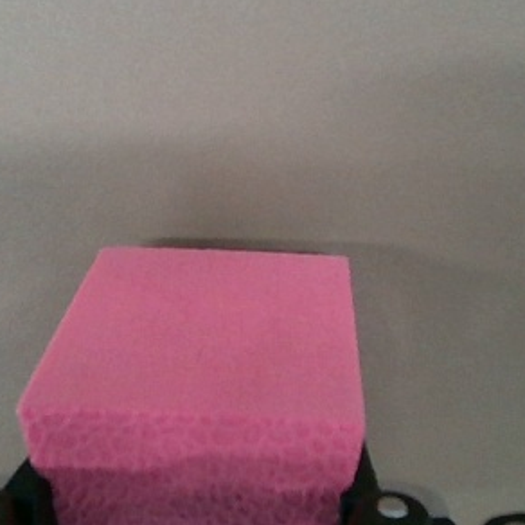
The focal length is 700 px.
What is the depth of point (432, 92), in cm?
16.5
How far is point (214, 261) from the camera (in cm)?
16.2
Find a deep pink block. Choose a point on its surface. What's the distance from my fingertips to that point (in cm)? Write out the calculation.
Where the fingertips would meet: pixel (208, 465), depth ≈ 16.4 cm
Deep pink block: pixel (193, 419), depth ≈ 12.0 cm
Ahead = object depth - fingertip depth = 12.0 - 16.4 = -4.4 cm
Right of the fingertips ≈ 0.0 cm
Down from the fingertips ≈ -2.5 cm
Straight-line distance = sqrt(ahead^2 + right^2 + down^2) = sqrt((-4.4)^2 + 0.0^2 + (-2.5)^2) = 5.1 cm
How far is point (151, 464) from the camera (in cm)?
12.4
